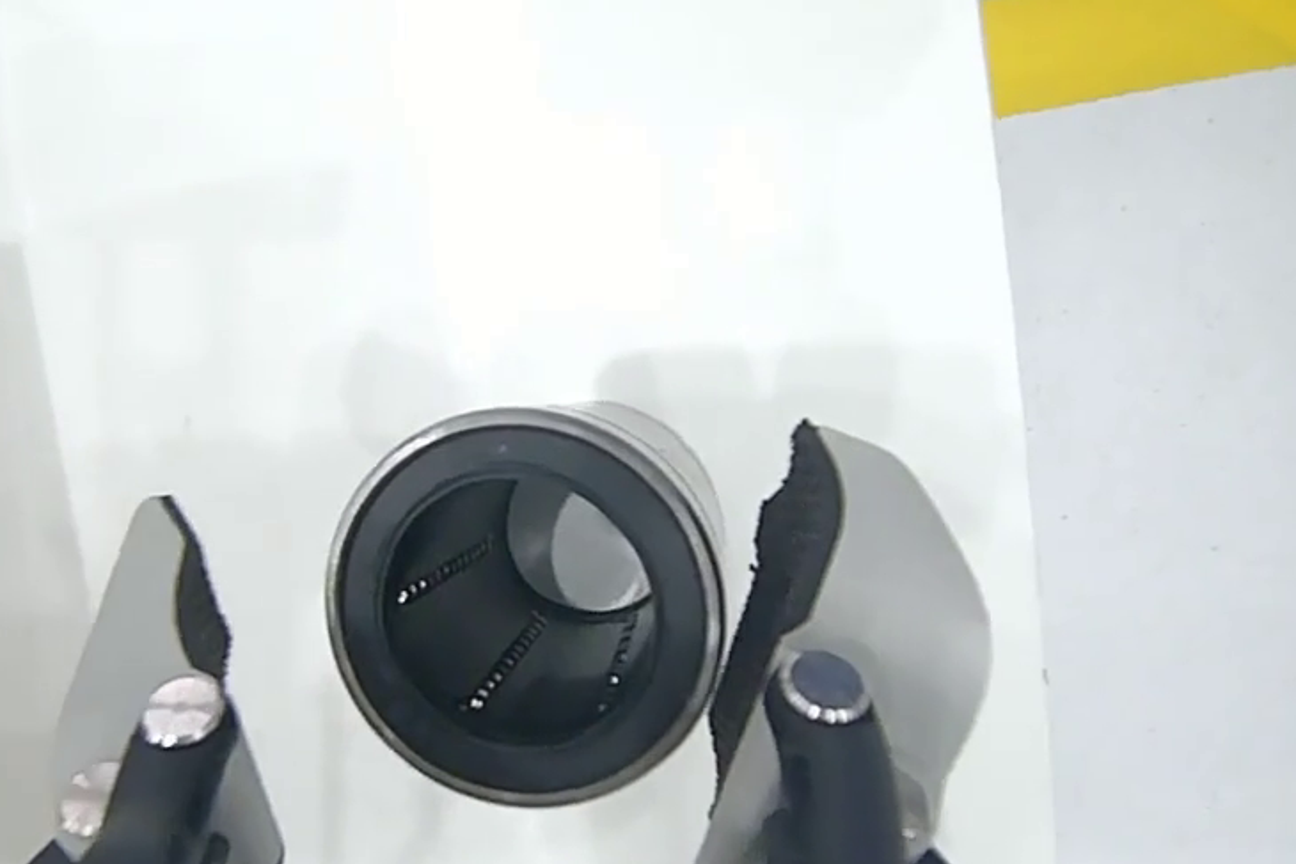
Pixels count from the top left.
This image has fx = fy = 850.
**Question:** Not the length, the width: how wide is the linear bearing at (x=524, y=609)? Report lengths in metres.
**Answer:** about 0.049 metres

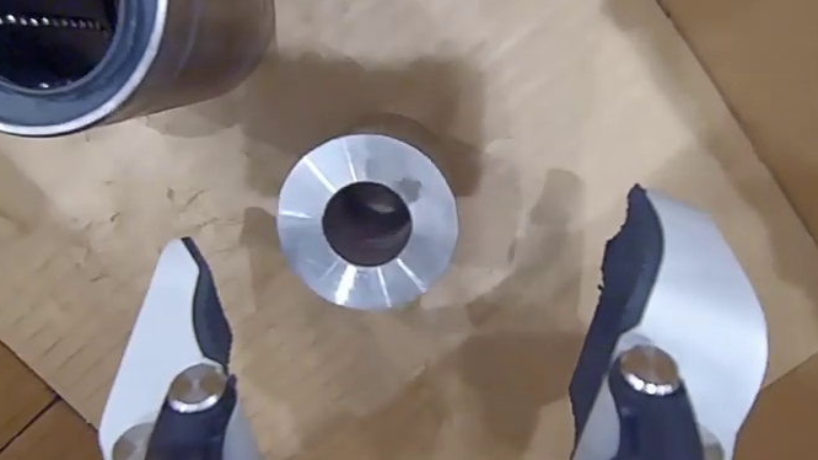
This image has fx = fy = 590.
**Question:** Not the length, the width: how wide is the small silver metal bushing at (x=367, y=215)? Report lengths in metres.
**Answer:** about 0.037 metres

